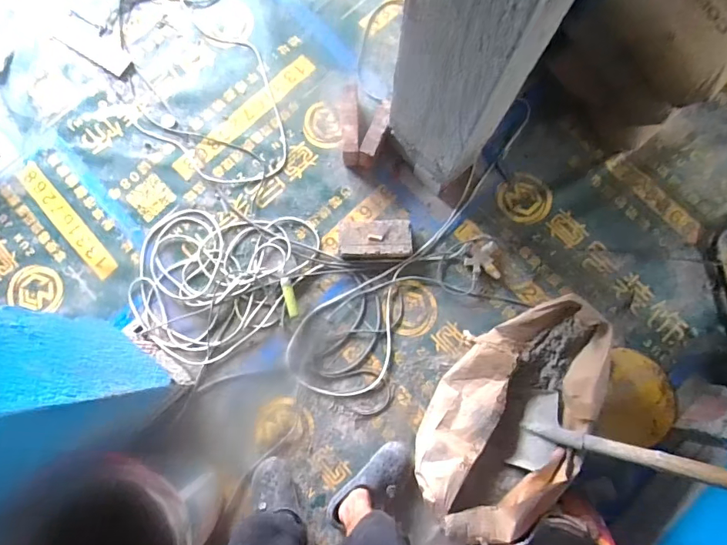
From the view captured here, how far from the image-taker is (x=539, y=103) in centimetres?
136.4

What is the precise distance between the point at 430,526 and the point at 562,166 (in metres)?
1.09

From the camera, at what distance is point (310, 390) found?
1.23 meters

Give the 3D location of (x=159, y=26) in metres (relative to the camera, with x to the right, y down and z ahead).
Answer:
(-0.668, -0.805, 1.476)

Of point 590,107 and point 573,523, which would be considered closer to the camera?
point 573,523

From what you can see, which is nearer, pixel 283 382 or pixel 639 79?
pixel 639 79

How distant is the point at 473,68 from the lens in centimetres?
82.2

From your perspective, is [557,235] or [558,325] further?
[557,235]

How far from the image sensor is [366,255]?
51.96 inches

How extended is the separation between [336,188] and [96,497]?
1111 mm

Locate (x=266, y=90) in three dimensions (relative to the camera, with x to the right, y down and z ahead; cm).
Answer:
(-31.3, -58.2, 144.9)

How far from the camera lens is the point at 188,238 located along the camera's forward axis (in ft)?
4.44

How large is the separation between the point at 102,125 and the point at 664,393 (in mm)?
1849

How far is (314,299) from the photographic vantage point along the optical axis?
4.365 ft

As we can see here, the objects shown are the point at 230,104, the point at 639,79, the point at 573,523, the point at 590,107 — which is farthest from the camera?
the point at 230,104

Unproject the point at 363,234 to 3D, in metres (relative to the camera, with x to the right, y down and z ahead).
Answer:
(0.000, -0.110, 1.314)

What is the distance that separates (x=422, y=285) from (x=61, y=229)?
1107 millimetres

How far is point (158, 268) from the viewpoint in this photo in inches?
52.78

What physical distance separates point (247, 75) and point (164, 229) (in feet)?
1.85

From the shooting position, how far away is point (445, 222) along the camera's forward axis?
4.461ft

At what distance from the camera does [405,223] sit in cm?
132.3

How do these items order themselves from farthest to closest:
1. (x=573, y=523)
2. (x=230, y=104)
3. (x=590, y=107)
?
(x=230, y=104) > (x=590, y=107) > (x=573, y=523)

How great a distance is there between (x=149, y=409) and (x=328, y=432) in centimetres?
51.8
